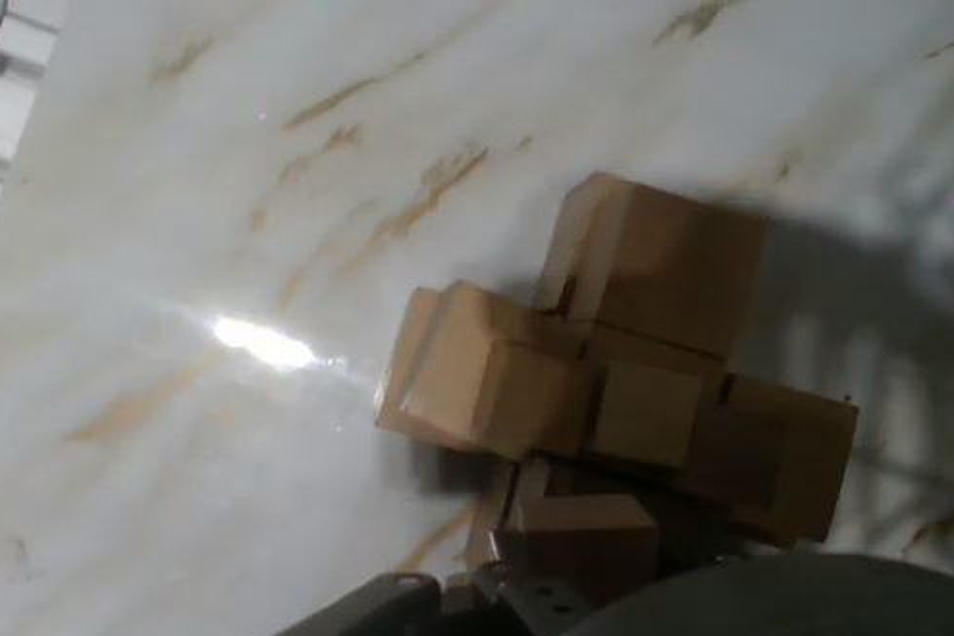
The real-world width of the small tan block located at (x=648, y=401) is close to 3.0 centimeters.
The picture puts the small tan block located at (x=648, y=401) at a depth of 27.3 centimeters.
